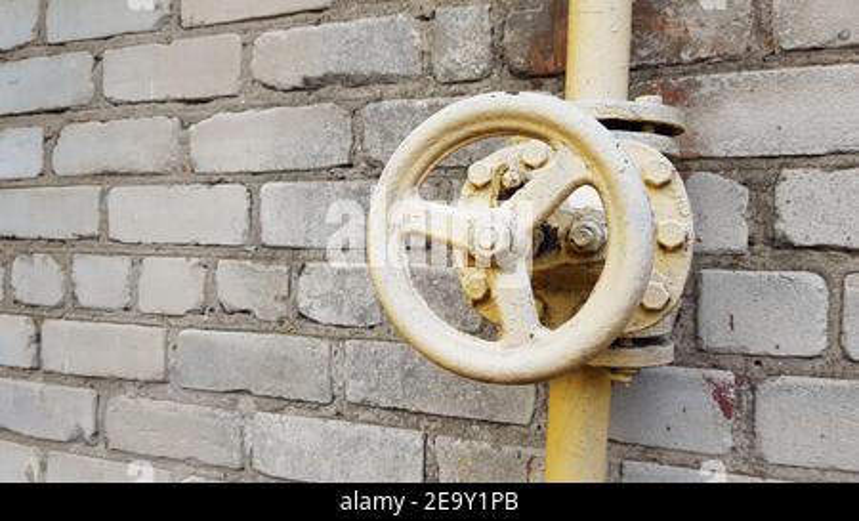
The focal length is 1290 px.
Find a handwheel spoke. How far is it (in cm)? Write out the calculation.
Position in the image: (550, 187)
Edge pixels: (518, 212), (581, 161)
Apparent size = sqrt((581 - 518)^2 + (212 - 161)^2) = 81 px
True size: about 7.2 cm
Distance = focal length * true size / apparent size = 1290 * 7.2 / 81 = 114.7 cm
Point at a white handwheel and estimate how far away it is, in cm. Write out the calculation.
Position in the image: (501, 235)
Edge pixels: (504, 380), (520, 94)
Apparent size = sqrt((520 - 504)^2 + (380 - 94)^2) = 286 px
True size: about 25.3 cm
Distance = focal length * true size / apparent size = 1290 * 25.3 / 286 = 114.1 cm
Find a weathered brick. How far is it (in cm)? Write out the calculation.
Position in the image: (428, 386)
Edge pixels: (346, 365), (533, 413)
Apparent size = sqrt((533 - 346)^2 + (413 - 365)^2) = 193 px
True size: about 23.1 cm
Distance = focal length * true size / apparent size = 1290 * 23.1 / 193 = 154.4 cm
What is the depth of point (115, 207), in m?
1.754
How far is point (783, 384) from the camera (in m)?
1.338
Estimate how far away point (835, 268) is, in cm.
131.4
